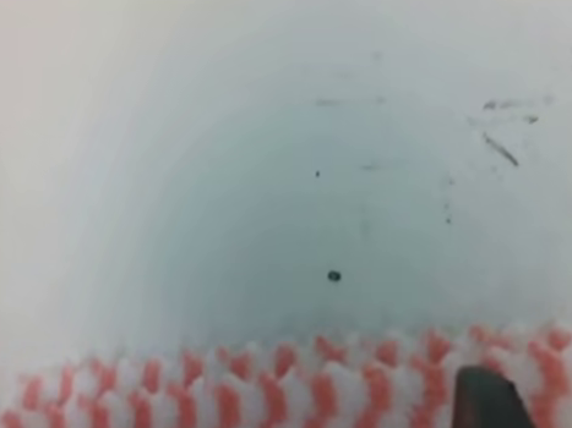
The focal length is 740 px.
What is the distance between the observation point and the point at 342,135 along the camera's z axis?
237 millimetres

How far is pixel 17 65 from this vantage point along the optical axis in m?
0.29

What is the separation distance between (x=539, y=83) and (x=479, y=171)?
31 mm

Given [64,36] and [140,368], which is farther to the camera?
[64,36]

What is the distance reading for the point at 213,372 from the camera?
21.7 centimetres

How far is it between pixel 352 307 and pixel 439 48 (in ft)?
0.28

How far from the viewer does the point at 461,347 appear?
0.20m

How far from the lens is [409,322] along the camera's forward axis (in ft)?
0.68

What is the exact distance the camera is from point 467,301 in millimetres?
205

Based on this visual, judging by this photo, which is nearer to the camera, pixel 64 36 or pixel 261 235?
pixel 261 235

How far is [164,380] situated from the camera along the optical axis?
0.22 meters

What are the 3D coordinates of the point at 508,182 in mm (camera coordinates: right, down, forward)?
(63, -9, 214)

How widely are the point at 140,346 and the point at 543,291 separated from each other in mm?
121

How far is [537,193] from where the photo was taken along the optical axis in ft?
0.69

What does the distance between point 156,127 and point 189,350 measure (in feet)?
0.27

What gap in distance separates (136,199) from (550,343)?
0.455ft

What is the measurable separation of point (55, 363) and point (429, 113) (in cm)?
14.2

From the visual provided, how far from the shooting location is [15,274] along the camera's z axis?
258 mm

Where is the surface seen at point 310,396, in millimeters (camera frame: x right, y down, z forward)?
(7, 50, 202)

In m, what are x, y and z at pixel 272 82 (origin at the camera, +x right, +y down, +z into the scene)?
(-0.005, -0.044, 0.252)
